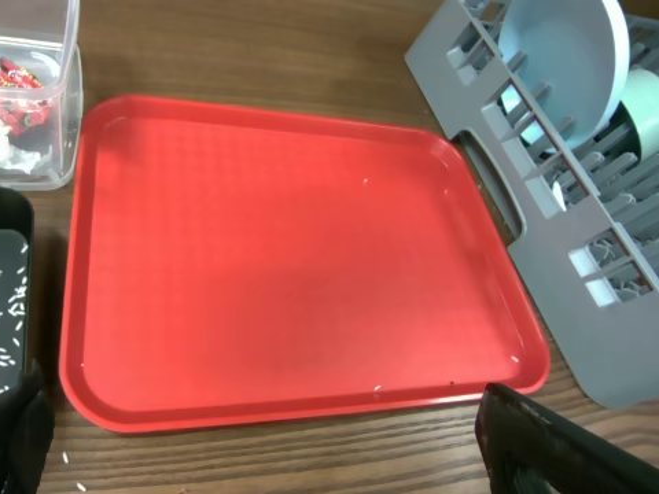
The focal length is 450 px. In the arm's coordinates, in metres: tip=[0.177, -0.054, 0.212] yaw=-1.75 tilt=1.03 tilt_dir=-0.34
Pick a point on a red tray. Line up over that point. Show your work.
Red tray: pixel (295, 288)
Where the gripper would land: (169, 480)
Error right in the image ~ 0.087 m
Error up in the image ~ 0.147 m
Image right, in the arm's axes = (cos(yaw), sin(yaw)) = (cos(-1.75), sin(-1.75)) = (-0.178, -0.984)
Image up, in the arm's axes = (-sin(yaw), cos(yaw)) = (0.984, -0.178)
Move = error right * image right + error up * image up = 0.087 * (-0.178, -0.984) + 0.147 * (0.984, -0.178) = (0.129, -0.112) m
Goal = tip + move = (0.177, -0.054) + (0.129, -0.112) = (0.306, -0.166) m
Length of the move = sqrt(0.129**2 + (-0.112)**2) = 0.171 m
Lined up before moving (within 0.02 m)? 0.171 >= 0.02, so no
